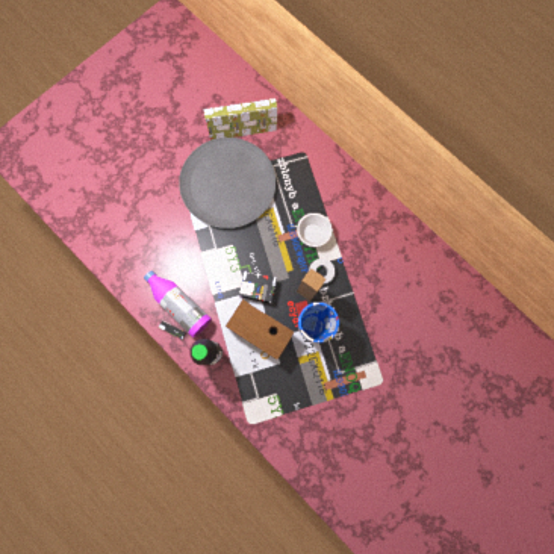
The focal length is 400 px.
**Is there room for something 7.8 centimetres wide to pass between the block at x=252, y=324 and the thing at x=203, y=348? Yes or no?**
No

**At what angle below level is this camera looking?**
79°

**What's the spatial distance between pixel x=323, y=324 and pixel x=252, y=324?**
18.7 centimetres

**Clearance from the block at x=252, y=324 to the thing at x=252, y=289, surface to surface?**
1.2 centimetres

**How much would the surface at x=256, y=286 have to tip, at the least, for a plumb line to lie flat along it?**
90°

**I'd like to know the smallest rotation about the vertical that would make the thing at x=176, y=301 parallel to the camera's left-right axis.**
43°

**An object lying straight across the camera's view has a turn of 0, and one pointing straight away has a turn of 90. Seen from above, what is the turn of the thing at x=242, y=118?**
10°

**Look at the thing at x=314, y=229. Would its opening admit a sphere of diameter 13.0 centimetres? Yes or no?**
No

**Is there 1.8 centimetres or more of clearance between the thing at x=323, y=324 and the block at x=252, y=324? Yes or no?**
No

